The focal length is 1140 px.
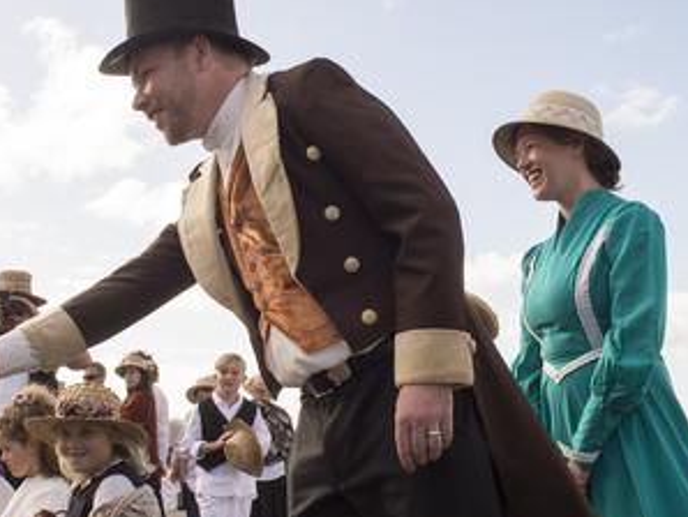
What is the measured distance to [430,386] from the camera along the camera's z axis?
6.86 feet

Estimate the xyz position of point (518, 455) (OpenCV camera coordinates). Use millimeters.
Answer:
(349, 396, 2259)

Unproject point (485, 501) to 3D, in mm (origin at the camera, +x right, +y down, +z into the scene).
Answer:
(269, 462, 2134)

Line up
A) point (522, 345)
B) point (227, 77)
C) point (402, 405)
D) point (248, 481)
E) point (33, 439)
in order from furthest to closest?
point (248, 481), point (33, 439), point (522, 345), point (227, 77), point (402, 405)

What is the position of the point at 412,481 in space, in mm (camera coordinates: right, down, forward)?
(127, 416, 2111)

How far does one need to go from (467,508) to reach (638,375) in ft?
2.94

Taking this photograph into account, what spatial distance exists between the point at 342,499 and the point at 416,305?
0.43m

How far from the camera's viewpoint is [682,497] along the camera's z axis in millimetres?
2814

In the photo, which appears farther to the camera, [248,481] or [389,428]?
[248,481]

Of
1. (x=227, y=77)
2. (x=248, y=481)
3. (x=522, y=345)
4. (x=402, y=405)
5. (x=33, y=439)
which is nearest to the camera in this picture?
(x=402, y=405)

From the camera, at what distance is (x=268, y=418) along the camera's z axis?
995cm

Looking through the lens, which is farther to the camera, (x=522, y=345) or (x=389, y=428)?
(x=522, y=345)

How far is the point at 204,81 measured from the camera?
8.52 feet

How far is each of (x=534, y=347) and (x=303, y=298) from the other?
1.21 m

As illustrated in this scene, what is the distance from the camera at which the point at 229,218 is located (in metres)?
2.52

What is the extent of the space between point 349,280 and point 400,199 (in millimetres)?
194

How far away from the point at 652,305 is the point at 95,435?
7.63ft

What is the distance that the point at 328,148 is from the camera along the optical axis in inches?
92.8

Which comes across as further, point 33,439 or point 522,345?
point 33,439

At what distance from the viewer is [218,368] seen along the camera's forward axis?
9329mm

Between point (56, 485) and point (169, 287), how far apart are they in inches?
95.9

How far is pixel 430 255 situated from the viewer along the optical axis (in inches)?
86.0

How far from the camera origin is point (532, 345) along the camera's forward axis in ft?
10.9
